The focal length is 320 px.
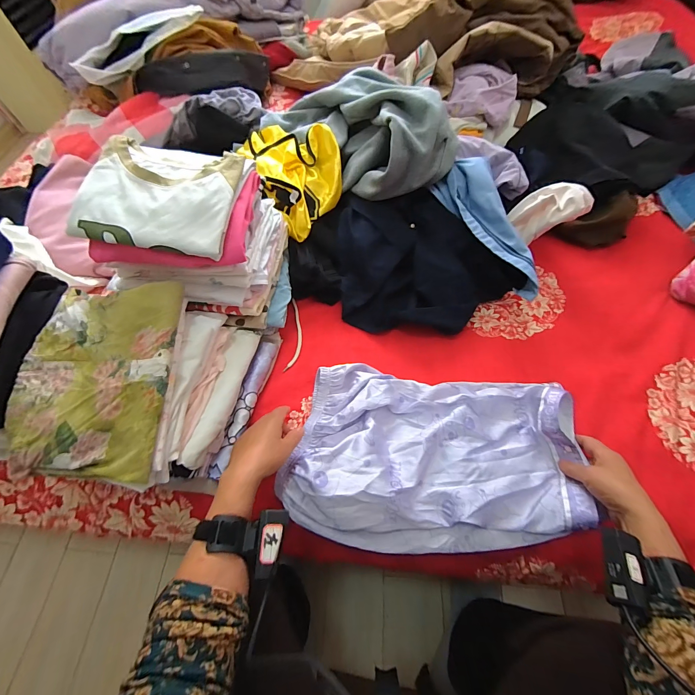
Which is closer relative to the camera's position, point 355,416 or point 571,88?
point 355,416

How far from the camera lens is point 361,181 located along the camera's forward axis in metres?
0.686

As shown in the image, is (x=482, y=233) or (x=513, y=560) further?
(x=482, y=233)

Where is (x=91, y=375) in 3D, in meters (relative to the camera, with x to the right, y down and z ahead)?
(-0.340, 0.038, 0.420)

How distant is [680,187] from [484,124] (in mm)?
468

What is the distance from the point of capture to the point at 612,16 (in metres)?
1.131

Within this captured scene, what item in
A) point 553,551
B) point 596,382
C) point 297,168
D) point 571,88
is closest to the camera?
point 553,551

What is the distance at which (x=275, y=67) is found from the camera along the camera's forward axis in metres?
1.105

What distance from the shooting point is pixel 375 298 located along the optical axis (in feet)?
2.092

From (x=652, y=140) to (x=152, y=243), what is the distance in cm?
103.8

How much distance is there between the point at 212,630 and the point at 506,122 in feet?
3.589

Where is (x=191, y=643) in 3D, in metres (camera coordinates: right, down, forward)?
(-0.139, 0.264, 0.283)

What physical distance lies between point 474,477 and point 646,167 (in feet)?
2.642

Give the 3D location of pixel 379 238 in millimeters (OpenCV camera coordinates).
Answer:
(65, -225, 654)

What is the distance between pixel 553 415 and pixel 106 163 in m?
0.751

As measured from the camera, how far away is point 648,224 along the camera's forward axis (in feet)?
2.341

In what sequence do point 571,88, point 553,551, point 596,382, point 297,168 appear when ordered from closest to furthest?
point 553,551 < point 596,382 < point 297,168 < point 571,88

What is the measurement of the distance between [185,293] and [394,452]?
1.378ft

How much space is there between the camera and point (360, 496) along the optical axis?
1.479ft

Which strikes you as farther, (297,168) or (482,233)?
(297,168)

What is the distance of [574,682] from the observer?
344 mm

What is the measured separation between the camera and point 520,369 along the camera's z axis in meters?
0.595

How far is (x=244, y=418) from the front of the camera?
0.524 meters
